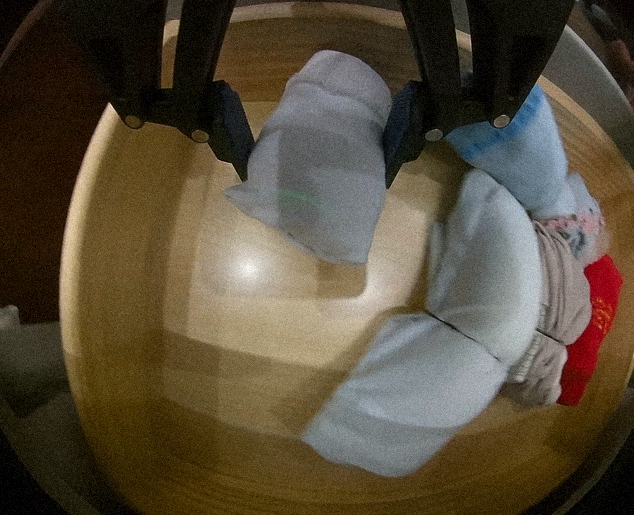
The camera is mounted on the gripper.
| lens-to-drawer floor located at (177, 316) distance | 0.126 m |
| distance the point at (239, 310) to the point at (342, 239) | 0.072 m |
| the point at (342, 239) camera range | 0.094 m |
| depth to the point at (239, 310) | 0.126 m |
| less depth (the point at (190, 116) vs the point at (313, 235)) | the point at (190, 116) |
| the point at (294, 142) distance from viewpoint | 0.088 m |
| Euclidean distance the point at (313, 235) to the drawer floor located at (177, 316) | 0.101 m |
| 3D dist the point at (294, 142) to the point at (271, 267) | 0.066 m |
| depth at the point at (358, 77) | 0.091 m |
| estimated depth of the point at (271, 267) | 0.128 m |
